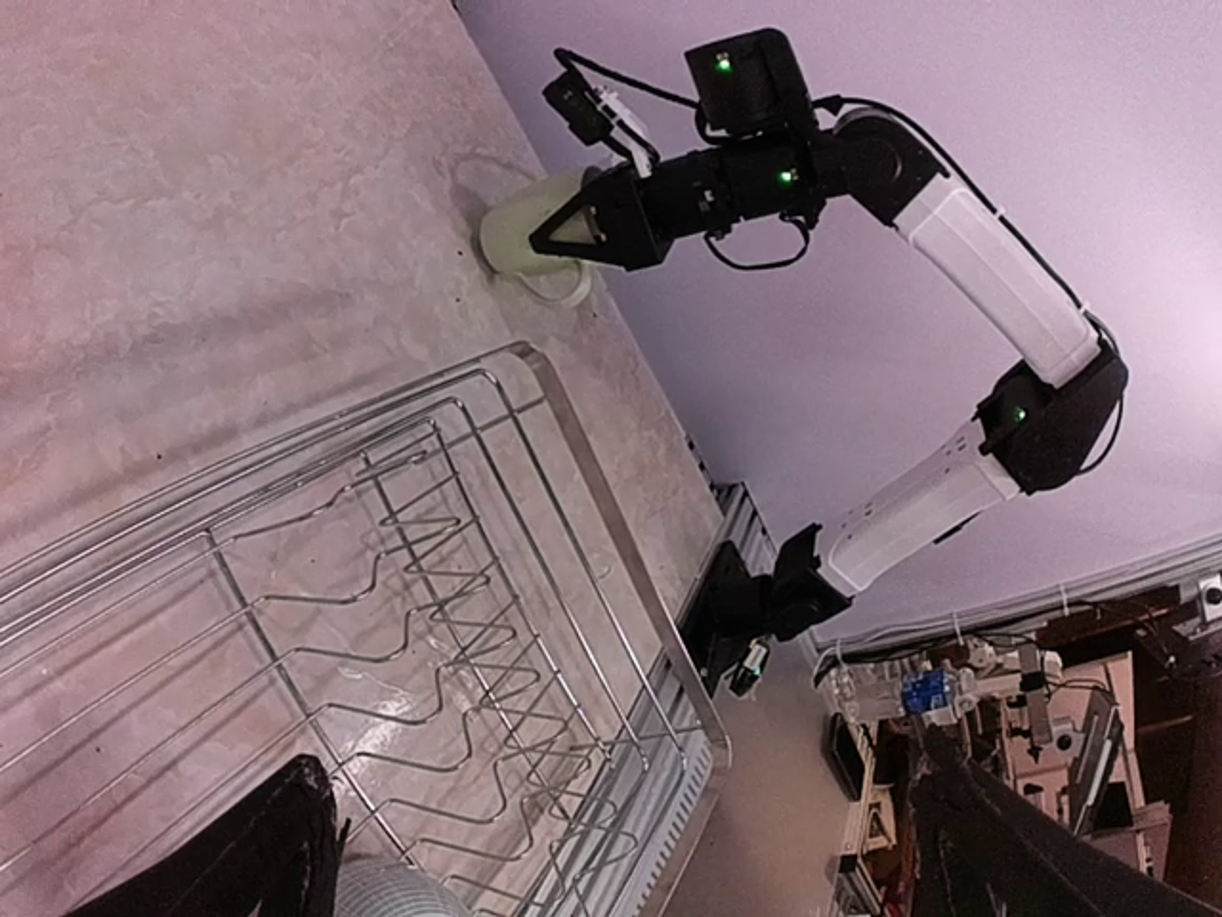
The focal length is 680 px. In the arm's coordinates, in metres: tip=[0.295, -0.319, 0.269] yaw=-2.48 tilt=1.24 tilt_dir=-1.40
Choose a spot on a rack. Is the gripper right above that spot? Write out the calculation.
Rack: pixel (405, 593)
Where the gripper would land: (147, 761)
Gap right in the picture: about 0.138 m
Gap up in the picture: about 0.125 m
Picture right, in the arm's axes = (cos(yaw), sin(yaw)) = (cos(-2.48), sin(-2.48)) = (-0.789, -0.614)
Picture up, in the arm's axes = (-sin(yaw), cos(yaw)) = (0.614, -0.789)
Move = gap right * picture right + gap up * picture up = 0.138 * (-0.789, -0.614) + 0.125 * (0.614, -0.789) = (-0.032, -0.183) m
New position = tip + move = (0.295, -0.319) + (-0.032, -0.183) = (0.263, -0.502) m
Length of the move = sqrt((-0.032)^2 + (-0.183)^2) = 0.186 m
Lined up (within 0.02 m)? 0.186 >= 0.02, so no
